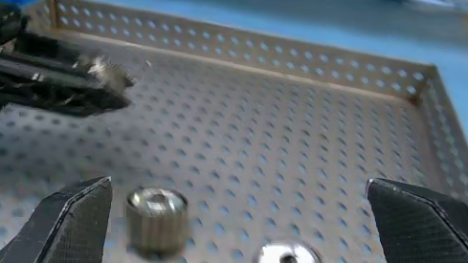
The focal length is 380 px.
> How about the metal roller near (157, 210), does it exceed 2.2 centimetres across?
Yes
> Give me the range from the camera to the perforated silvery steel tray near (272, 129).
29.9 centimetres
